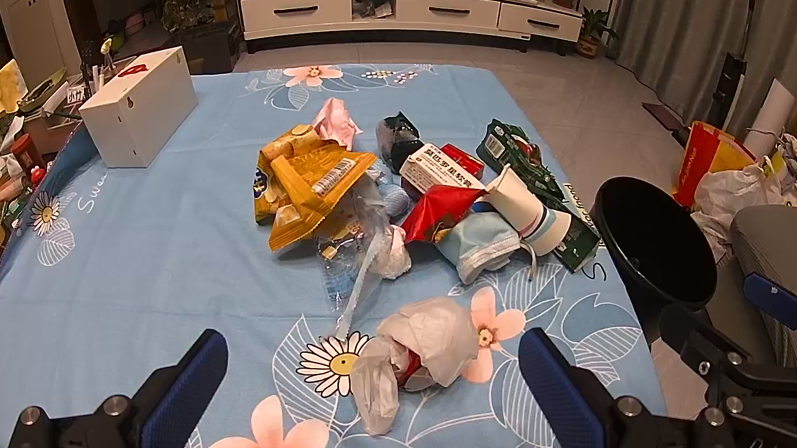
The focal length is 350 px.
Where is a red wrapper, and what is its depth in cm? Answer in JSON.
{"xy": [438, 208], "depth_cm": 30.4}
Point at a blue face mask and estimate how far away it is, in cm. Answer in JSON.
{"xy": [478, 243], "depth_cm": 30.0}
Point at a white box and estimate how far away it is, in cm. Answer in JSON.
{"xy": [139, 116], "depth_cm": 40.2}
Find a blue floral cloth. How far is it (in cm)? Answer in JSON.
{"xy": [116, 277], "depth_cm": 31.5}
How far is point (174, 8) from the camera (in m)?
1.479
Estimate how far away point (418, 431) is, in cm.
23.6
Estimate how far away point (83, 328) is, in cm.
27.1
